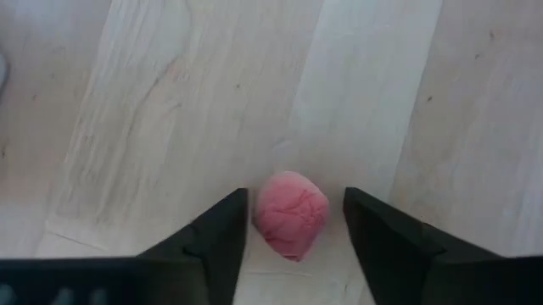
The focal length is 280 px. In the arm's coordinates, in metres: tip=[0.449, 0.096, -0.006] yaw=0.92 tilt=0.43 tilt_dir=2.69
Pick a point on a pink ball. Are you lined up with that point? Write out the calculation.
Pink ball: at (291, 212)
Spot straight below the gripper: (299, 202)
Error right in the picture ≈ -0.002 m
Error up in the picture ≈ 0.000 m
Picture right, in the arm's axes = (cos(yaw), sin(yaw)) = (cos(0.92), sin(0.92)) = (0.606, 0.796)
Picture up, in the arm's axes = (-sin(yaw), cos(yaw)) = (-0.796, 0.606)
Move = error right * picture right + error up * picture up = -0.002 * (0.606, 0.796) + 0.000 * (-0.796, 0.606) = (-0.001, -0.002) m
New position = tip + move = (0.449, 0.096) + (-0.001, -0.002) = (0.448, 0.094) m
Length of the move = sqrt((-0.001)^2 + (-0.002)^2) = 0.002 m
Lined up (within 0.02 m)? 0.002 < 0.02, so yes
